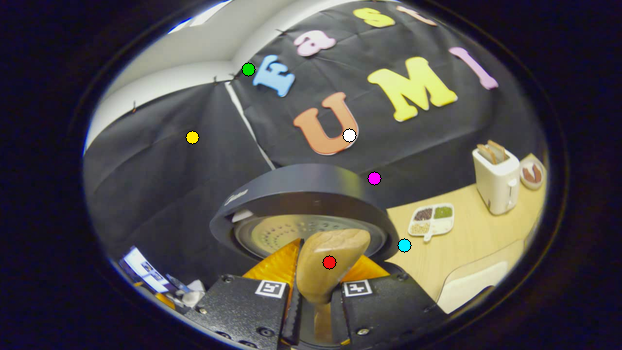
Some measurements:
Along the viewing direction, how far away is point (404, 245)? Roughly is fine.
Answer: ~40 centimeters
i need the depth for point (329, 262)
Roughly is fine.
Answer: ~6 centimeters
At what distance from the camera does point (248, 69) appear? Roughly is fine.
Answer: ~81 centimeters
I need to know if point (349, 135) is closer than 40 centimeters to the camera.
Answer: no
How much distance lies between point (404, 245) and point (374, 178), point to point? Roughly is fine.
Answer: ~42 centimeters
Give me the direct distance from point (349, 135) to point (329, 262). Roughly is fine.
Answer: ~74 centimeters
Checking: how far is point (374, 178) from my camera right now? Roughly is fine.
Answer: ~73 centimeters
